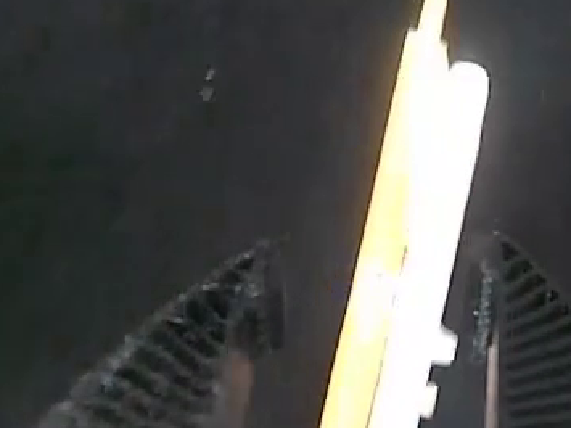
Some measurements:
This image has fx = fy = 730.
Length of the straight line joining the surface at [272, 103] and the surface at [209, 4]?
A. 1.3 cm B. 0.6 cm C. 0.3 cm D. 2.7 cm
D. 2.7 cm
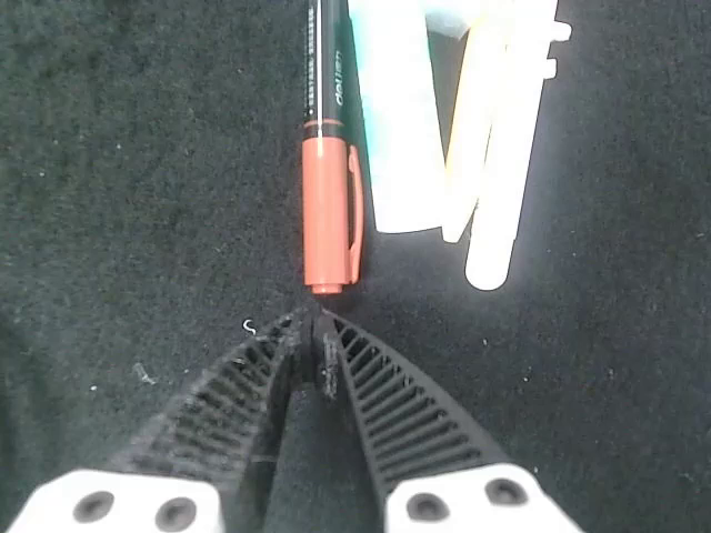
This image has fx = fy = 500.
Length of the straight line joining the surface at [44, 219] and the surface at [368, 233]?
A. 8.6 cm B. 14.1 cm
A. 8.6 cm
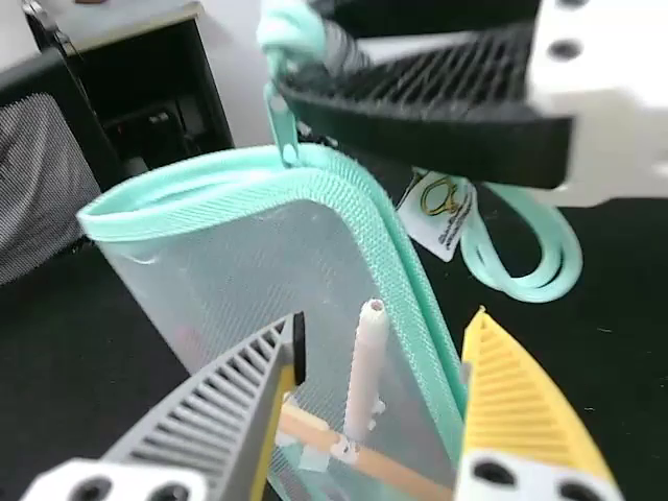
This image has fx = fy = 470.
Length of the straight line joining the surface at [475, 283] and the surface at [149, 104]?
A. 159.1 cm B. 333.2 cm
A. 159.1 cm
